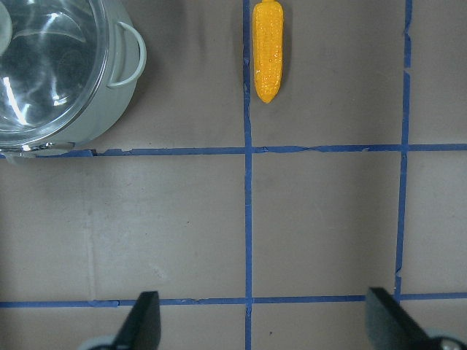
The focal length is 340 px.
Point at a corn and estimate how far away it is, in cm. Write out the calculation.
Position in the image: (268, 14)
Edge pixels: (253, 51), (282, 51)
Size in pixels = 282 - 253 = 29 px
True size ≈ 3.9 cm
Depth = focal length · true size / size in pixels = 340 · 3.9 / 29 = 45.7 cm
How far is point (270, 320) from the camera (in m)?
0.543
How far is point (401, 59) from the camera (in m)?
0.500
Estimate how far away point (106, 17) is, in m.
0.359
